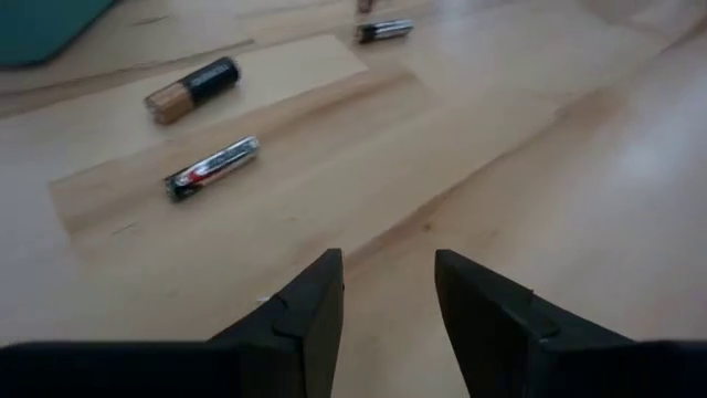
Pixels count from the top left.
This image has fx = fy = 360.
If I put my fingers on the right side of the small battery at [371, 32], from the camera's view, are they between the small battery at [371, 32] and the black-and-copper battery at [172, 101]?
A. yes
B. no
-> B.
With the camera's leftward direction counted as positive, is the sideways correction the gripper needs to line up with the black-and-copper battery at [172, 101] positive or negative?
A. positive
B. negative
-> A.
